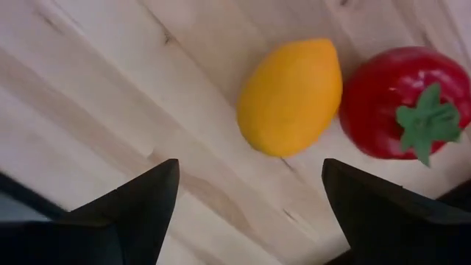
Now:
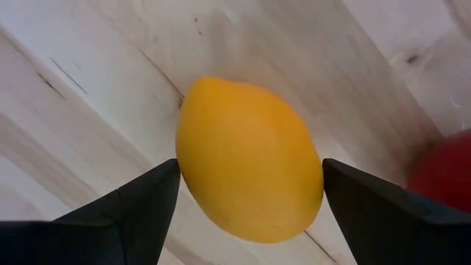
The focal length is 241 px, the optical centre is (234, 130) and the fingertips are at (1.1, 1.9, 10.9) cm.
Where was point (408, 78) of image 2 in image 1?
[341, 17]
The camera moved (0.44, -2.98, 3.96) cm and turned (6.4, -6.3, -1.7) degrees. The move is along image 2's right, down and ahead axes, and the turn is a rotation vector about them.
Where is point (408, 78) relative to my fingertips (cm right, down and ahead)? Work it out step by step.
In image 1: (341, 17)
Lens distortion: small
With the camera's turn undone = (341, 17) rotated by (-6.4, 6.3, 1.7) degrees = (372, 47)
Parallax in x = 372 − 408 = -36 px
Pixels from centre = 372 − 234 = 138 px
Depth = (focal length × move right − pixels from centre × move ahead) ÷ parallax = (241 × 0.44 − 138 × 3.96) ÷ (-36) = (106.04 − 546.48) ÷ (-36) = -440.44 ÷ (-36) = 12.2 cm
Right of the camera = (x − centre x) × depth ÷ focal length = (408 − 234) × 12.2 ÷ 241 = 8.8 cm
Down from the camera = (y − centre y) × depth ÷ focal length = (78 − 130) × 12.2 ÷ 241 = -2.6 cm
From the fingertips = (right, down, depth) − fingertips = (8.8, -2.6, 12.2) − (1.1, 1.9, 10.9) = (7.7, -4.5, 1.3) cm
Between the fingers? no
